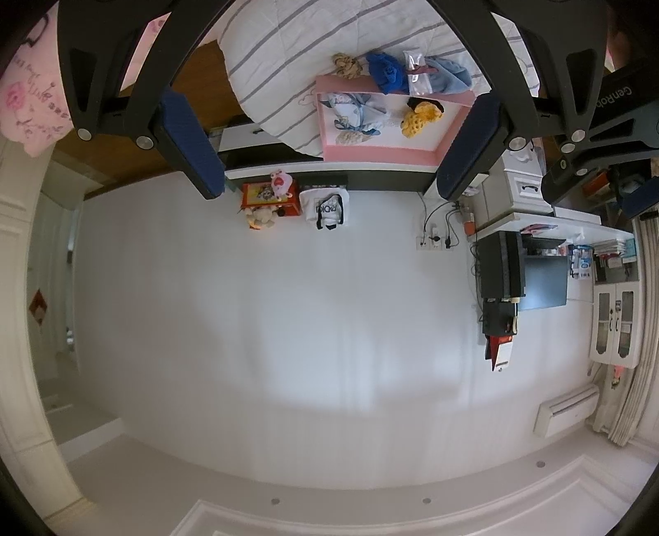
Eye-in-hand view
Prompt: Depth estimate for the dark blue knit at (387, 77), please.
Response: about 0.30m

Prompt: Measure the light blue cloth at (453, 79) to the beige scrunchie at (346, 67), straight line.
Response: about 0.18m

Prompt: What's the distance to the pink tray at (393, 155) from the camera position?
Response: about 0.59m

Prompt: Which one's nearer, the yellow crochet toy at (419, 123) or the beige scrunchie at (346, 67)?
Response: the beige scrunchie

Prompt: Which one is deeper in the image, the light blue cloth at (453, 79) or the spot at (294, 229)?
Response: the spot at (294, 229)

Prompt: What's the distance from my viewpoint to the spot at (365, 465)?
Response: about 1.47m

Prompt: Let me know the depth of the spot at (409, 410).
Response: about 1.51m

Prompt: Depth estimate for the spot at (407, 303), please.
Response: about 1.60m

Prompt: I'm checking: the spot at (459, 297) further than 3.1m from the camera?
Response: no

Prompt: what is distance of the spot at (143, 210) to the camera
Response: about 1.77m

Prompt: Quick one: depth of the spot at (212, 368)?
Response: about 1.59m

